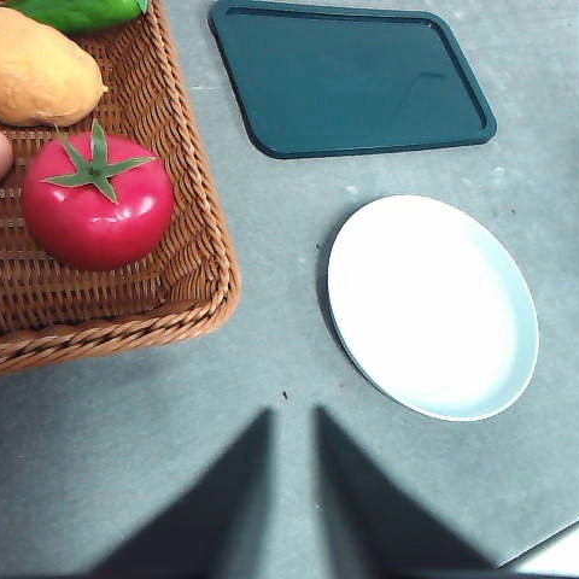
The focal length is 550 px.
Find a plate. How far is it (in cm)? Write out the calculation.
Location: (432, 305)
Endpoints: (344, 221), (519, 396)
Size in the image = √((519 − 344)² + (396 − 221)²) = 247 px
Physical size ≈ 19.1 cm
Distance from the camera = focal length × physical size ÷ size in the image = 550 × 19.1 ÷ 247 = 42.5 cm
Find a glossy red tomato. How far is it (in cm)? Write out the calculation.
Location: (98, 208)
Endpoints: (63, 261), (129, 139)
Size in the image = √((129 − 63)² + (261 − 139)²) = 139 px
Physical size ≈ 8.0 cm
Distance from the camera = focal length × physical size ÷ size in the image = 550 × 8.0 ÷ 139 = 31.7 cm
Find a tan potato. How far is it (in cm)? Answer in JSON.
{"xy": [18, 69], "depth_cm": 32.2}
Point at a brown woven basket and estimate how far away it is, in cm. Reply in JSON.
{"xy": [197, 259], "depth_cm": 33.6}
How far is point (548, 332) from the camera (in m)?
0.48
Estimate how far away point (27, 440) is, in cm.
30.6
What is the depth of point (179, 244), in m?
0.35
